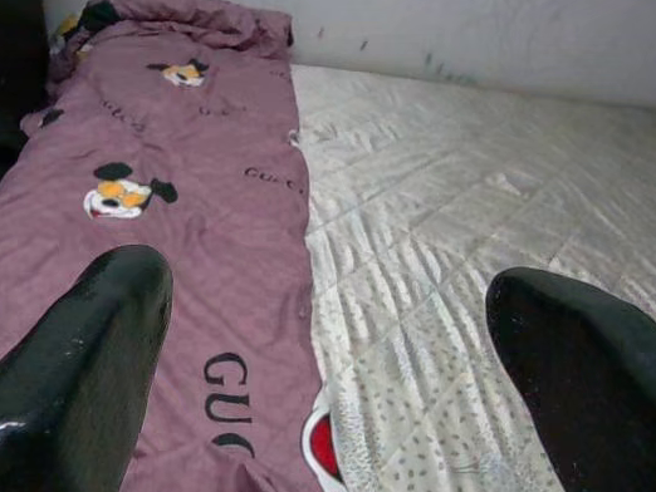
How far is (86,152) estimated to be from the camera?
29.83 inches

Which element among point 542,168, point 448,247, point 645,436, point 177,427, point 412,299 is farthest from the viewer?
point 542,168

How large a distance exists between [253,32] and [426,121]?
45.2cm

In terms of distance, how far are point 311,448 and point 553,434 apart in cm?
38.7

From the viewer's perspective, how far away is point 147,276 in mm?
87

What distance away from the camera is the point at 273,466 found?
1.365 feet

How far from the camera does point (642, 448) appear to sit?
2.53 inches

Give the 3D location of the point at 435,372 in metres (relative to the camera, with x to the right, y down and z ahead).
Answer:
(0.120, 0.142, 0.576)

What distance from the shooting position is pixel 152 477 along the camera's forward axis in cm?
34.6

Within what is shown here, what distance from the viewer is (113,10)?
112.1 cm

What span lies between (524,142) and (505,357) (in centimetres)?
118.5

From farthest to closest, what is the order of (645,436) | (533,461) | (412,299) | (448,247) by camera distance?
(448,247), (412,299), (533,461), (645,436)

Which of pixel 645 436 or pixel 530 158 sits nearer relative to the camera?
pixel 645 436

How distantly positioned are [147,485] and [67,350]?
13.10 inches

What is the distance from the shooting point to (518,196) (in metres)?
0.96

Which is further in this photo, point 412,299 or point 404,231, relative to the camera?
point 404,231

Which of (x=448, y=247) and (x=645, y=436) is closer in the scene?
(x=645, y=436)

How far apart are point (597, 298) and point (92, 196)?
27.88 inches

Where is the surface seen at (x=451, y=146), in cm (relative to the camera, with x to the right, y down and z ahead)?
(25.8, -21.0, 108.1)

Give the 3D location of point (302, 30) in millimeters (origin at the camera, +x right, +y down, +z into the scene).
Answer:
(-67, -551, 1298)

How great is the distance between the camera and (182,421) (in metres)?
0.43

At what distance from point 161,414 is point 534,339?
0.41 metres

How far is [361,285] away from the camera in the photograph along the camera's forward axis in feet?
2.19
